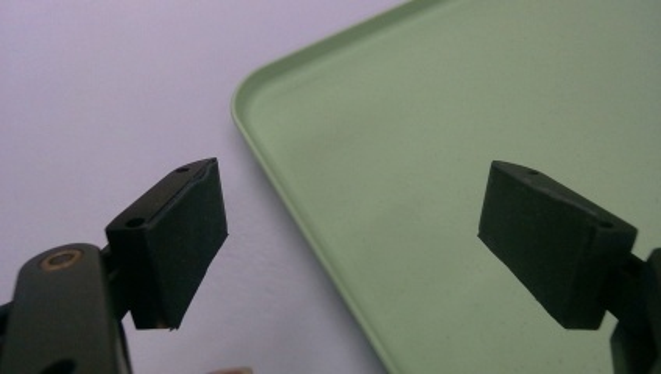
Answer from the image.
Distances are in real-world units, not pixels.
Operator: I'd like to know the distance between the spot at pixel 39,161 and the spot at pixel 331,331. A rough figure will do.
Robot: 0.20 meters
Operator: What's the depth of the spot at pixel 415,246 in this frame? A rough figure will do.
Robot: 0.17 meters
Operator: If you measured straight from the spot at pixel 421,172 to the spot at pixel 392,70 with a ruler, what would you get? A rough figure will do.
Robot: 0.08 meters
Operator: In this picture, how far from the camera is the spot at pixel 392,70? A rough figure will do.
Robot: 0.22 meters
Operator: How far into the scene is the spot at pixel 295,234, counting from the camera? A rough figure will do.
Robot: 0.17 meters
